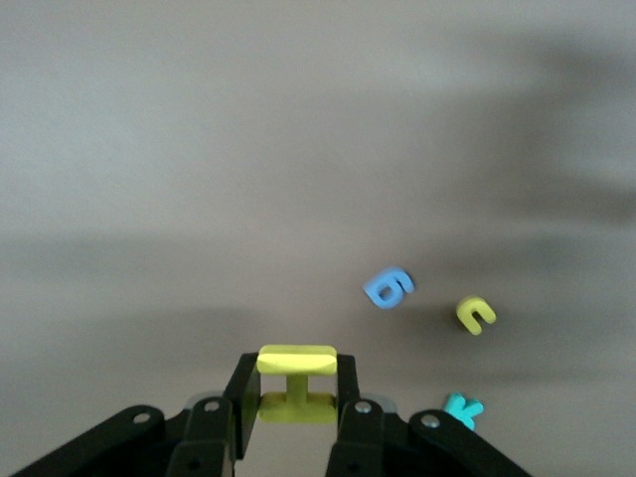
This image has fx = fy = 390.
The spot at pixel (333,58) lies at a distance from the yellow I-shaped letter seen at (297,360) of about 0.216 m.
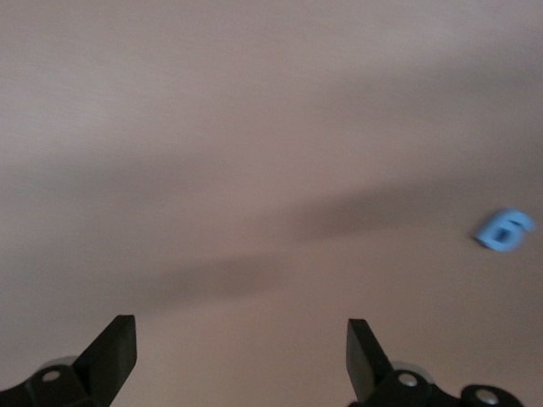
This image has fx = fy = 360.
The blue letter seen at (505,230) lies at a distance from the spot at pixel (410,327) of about 0.105 m.
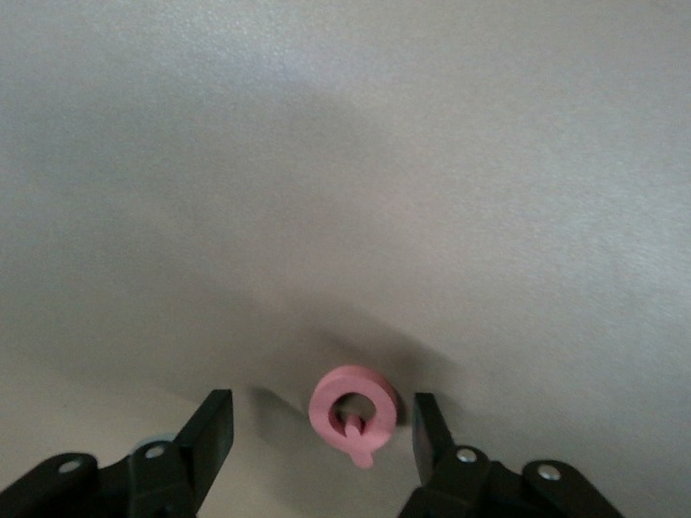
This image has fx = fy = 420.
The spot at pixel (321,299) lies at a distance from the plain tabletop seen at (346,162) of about 0.050 m.
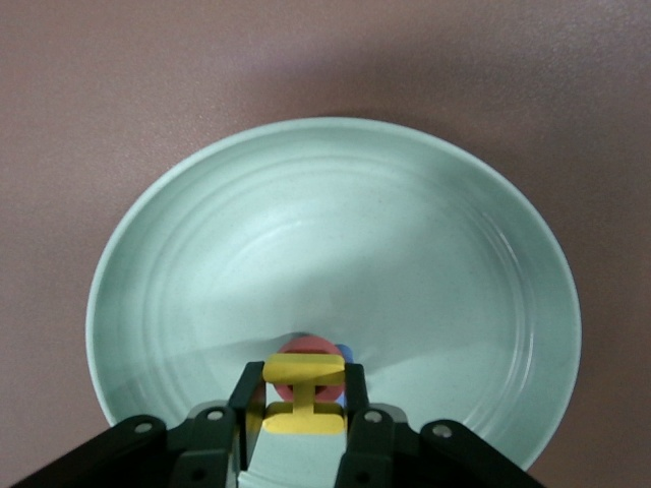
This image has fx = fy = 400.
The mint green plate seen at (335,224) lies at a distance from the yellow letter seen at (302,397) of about 0.070 m.
